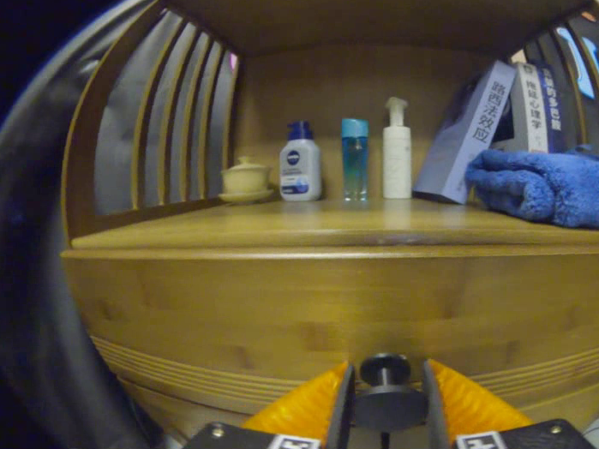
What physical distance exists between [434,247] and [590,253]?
0.320 feet

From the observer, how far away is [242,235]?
139 millimetres

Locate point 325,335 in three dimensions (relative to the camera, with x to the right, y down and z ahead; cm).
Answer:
(1.0, 6.1, 12.6)

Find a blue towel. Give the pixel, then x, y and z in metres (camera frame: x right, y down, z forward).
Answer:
[576, 189], at (0.154, -0.032, 0.103)

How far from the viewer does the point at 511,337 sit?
105mm

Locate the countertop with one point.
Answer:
(349, 228)

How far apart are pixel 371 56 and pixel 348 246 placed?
49.0 centimetres

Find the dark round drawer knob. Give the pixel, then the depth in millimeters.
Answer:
(386, 369), 111 millimeters

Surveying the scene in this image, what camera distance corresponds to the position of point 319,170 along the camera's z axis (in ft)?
1.359

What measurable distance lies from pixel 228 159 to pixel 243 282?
416 millimetres

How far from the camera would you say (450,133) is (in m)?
0.338

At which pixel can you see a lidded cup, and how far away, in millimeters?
(246, 176), 408 millimeters

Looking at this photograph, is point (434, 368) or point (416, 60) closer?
point (434, 368)

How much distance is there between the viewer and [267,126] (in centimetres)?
49.5

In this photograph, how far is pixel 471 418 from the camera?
58 mm

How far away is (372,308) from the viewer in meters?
0.120

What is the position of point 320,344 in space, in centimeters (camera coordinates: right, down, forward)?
(0.7, 6.7, 12.7)

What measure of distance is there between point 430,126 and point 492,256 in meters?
0.408

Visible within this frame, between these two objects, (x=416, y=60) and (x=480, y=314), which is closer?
(x=480, y=314)

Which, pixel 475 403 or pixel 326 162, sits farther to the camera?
pixel 326 162

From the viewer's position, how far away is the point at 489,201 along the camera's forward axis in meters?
0.205
